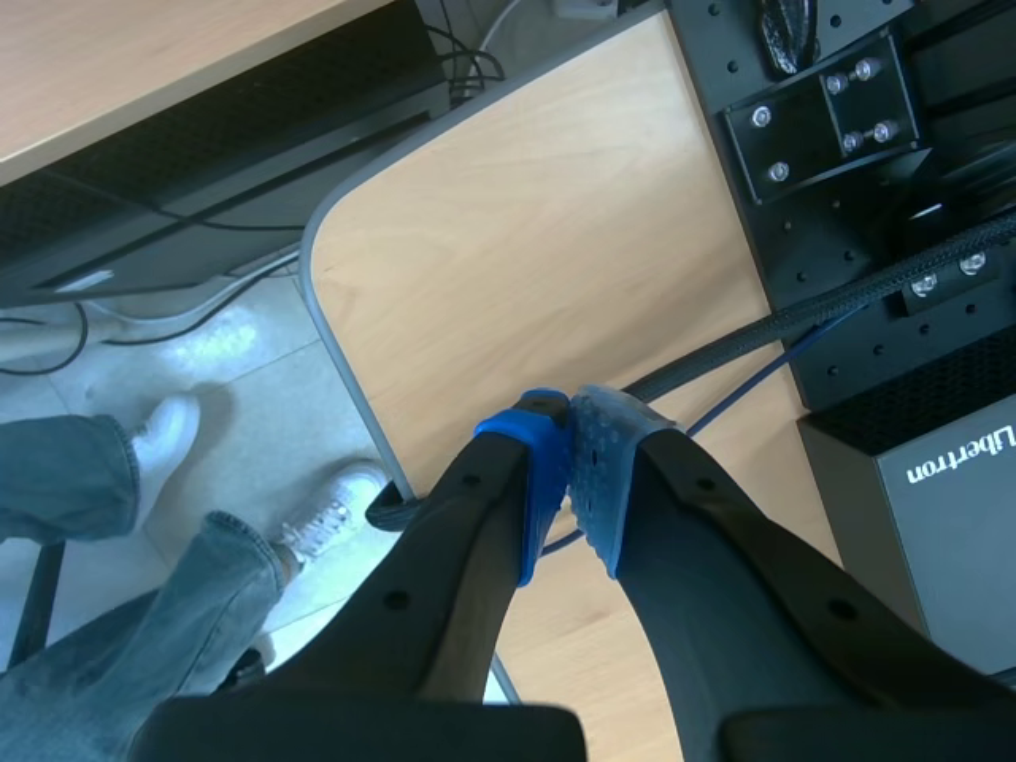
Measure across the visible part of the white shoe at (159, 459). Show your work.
True size ≈ 7.5 cm
Opposite edges: (131, 442), (175, 469)
Size in the image = √((175 − 131)² + (469 − 442)²) = 52 px
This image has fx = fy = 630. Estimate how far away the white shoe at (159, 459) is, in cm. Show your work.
Distance = focal length × true size ÷ size in the image = 630 × 7.5 ÷ 52 = 90.9 cm
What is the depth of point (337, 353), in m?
0.353
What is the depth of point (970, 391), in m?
0.325
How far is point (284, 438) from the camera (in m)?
1.080
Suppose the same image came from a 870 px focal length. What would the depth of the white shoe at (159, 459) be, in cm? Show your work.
Distance = focal length × true size ÷ size in the image = 870 × 7.5 ÷ 52 = 125.5 cm
